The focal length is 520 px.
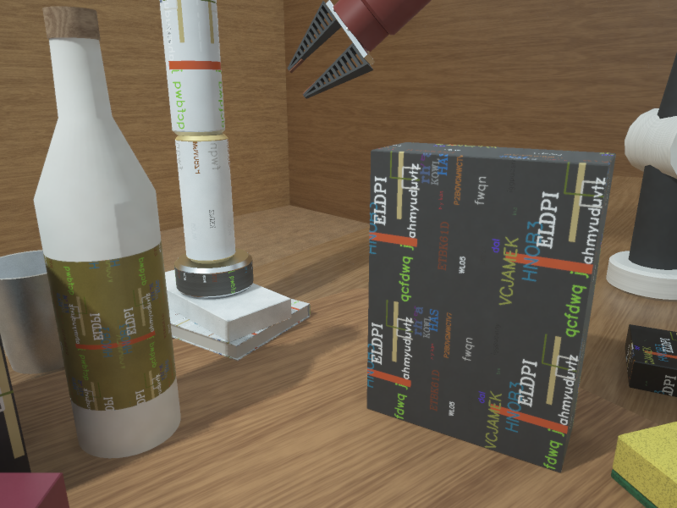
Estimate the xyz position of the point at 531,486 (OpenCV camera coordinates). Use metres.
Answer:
(0.129, 0.156, 0.350)

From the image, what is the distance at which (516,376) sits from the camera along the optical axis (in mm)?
358

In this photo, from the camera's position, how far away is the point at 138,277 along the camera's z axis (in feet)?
1.150

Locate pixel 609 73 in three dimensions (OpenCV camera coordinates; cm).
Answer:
(127.8, -85.1, 245.6)

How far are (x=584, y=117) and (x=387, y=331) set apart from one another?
8.470ft

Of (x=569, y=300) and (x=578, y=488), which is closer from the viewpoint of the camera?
(x=569, y=300)

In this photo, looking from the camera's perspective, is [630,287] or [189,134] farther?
[630,287]

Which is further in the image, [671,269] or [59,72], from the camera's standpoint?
[671,269]

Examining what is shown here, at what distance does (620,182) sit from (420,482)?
1365mm

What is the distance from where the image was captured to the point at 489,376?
36.8cm

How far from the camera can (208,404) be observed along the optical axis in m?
0.441

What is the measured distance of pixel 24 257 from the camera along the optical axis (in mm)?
521

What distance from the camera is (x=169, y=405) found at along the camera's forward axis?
0.396 m

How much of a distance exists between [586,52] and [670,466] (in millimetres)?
2641

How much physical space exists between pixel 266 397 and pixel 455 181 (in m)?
0.245

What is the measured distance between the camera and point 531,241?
329mm

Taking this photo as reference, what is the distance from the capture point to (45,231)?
1.092 ft
